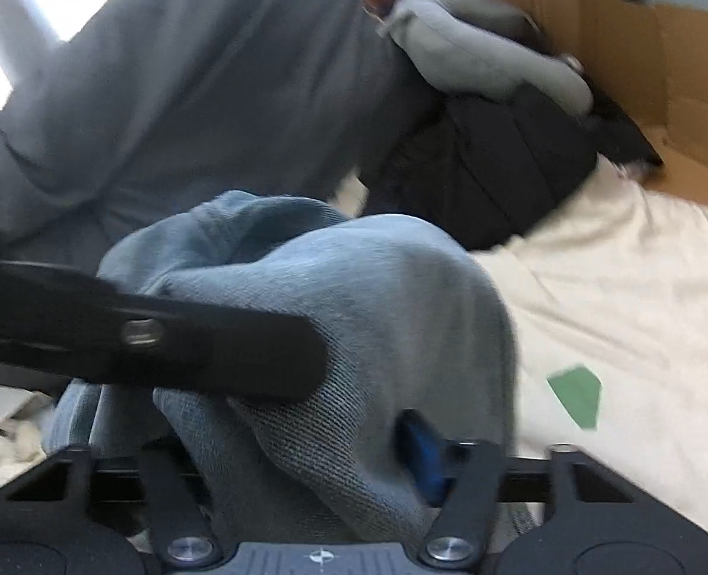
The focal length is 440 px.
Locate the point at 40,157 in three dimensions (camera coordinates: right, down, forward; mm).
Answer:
(-354, -156, 394)

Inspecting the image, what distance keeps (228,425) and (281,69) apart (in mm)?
499

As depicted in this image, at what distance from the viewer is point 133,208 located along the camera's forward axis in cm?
47.9

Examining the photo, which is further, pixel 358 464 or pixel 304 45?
pixel 304 45

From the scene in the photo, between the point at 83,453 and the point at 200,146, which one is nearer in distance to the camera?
the point at 83,453

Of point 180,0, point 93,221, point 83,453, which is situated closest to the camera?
point 83,453

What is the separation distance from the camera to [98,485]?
70mm

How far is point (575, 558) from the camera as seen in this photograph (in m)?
0.049

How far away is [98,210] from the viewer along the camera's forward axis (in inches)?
18.22

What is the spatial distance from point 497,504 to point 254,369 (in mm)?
49

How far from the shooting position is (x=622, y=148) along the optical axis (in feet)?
1.544

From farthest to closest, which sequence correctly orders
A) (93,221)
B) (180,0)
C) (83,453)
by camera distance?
(93,221)
(180,0)
(83,453)

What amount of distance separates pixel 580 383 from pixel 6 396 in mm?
648

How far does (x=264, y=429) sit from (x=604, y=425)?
10.75 inches

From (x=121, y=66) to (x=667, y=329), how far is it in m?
0.585

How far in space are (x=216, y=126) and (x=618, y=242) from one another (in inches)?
18.01

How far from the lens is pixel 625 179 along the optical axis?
42.4 cm

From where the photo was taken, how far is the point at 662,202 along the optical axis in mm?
397

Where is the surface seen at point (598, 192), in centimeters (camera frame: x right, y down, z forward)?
(26.2, -10.4, 41.3)

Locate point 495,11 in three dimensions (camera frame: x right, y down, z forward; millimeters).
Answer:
(220, -421, 551)

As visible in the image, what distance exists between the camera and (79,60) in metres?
0.374

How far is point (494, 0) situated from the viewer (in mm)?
561

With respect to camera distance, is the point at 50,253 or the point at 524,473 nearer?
the point at 524,473
